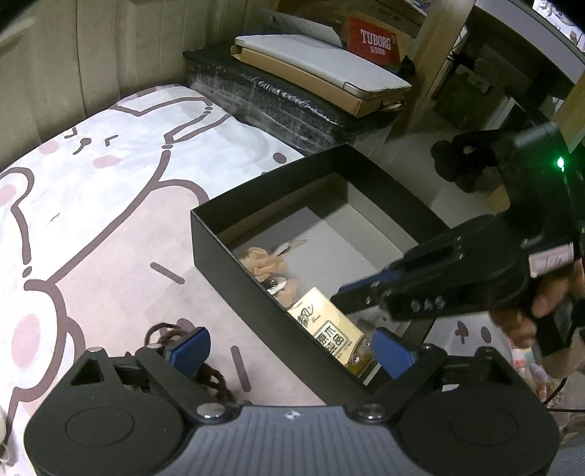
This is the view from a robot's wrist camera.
What's the difference between how far the point at 260,97 is and how far the point at 185,326 is from the camera (cm)? Digits only.
13.4
what is distance of the point at 224,237 to the camera
Report lengths in cm. Digits only.
23.2
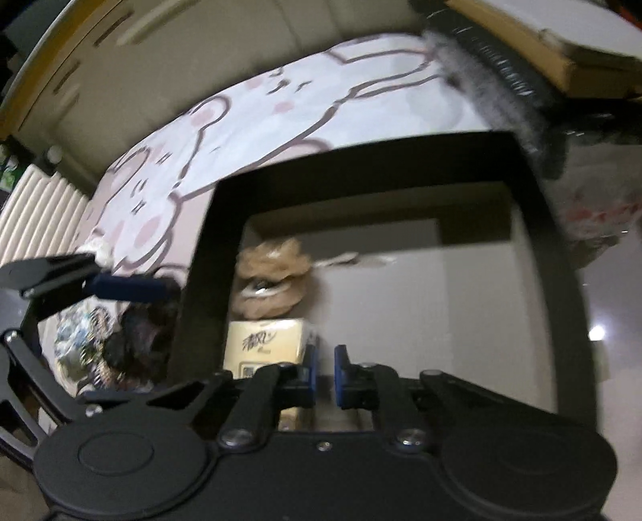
what is distance of the point at 452,89 to the camera
Report lengths in cm. Digits only.
25.8
